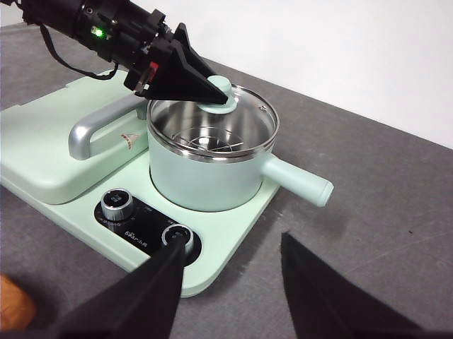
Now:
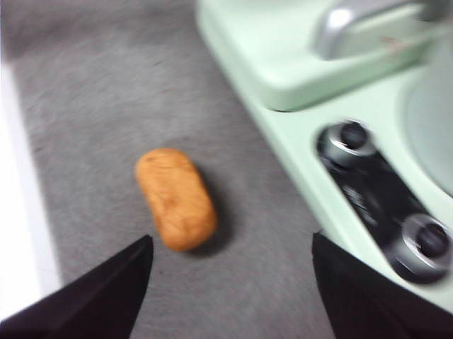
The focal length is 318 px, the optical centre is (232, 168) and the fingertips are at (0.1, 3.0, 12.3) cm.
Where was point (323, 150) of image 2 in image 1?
[103, 216]
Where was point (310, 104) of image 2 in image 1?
[86, 191]
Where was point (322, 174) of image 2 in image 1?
[110, 233]
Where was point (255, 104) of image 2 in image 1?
[44, 204]
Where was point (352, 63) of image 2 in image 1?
[103, 156]
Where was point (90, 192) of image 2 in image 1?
out of view
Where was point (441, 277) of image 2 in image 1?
[195, 255]
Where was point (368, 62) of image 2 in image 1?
[116, 152]
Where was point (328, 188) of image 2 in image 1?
[117, 240]
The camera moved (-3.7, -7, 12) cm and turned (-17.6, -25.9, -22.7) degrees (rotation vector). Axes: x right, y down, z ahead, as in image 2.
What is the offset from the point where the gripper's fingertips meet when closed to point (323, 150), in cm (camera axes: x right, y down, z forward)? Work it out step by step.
Match in image 1: (103, 216)
Lens distortion: small
With the camera's turn undone = (103, 216) rotated by (17.6, 25.9, 22.7) degrees = (261, 95)
Parallax in x = 261 - 323 = -62 px
Pixels from centre = 261 - 232 = 29 px
Depth = (focal length * move right - pixels from centre * move ahead) / parallax = (318 * (-3.7) - 29 * 12) / (-62) = (-1176.6 - 348) / (-62) = -1524.6 / (-62) = 24.6 cm
Right of the camera = (x - centre x) * depth / focal length = (323 - 232) * 24.6 / 318 = 7.0 cm
Down from the camera = (y - centre y) * depth / focal length = (150 - 168) * 24.6 / 318 = -1.4 cm
Offset = (right, down, depth) - fingertips = (7.0, -1.4, 24.6) - (0.1, 3.0, 12.3) = (6.9, -4.4, 12.3) cm
Between the fingers? no
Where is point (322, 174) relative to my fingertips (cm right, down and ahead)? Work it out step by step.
Match in image 1: (110, 233)
Lens distortion: small
With the camera's turn undone = (110, 233) rotated by (17.6, 25.9, 22.7) degrees = (261, 113)
Parallax in x = 261 - 322 = -61 px
Pixels from centre = 261 - 232 = 29 px
Depth = (focal length * move right - pixels from centre * move ahead) / parallax = (318 * (-3.7) - 29 * 12) / (-61) = (-1176.6 - 348) / (-61) = -1524.6 / (-61) = 25.0 cm
Right of the camera = (x - centre x) * depth / focal length = (322 - 232) * 25.0 / 318 = 7.1 cm
Down from the camera = (y - centre y) * depth / focal length = (174 - 168) * 25.0 / 318 = 0.5 cm
Offset = (right, down, depth) - fingertips = (7.1, 0.5, 25.0) - (0.1, 3.0, 12.3) = (7.0, -2.5, 12.7) cm
Between the fingers? no
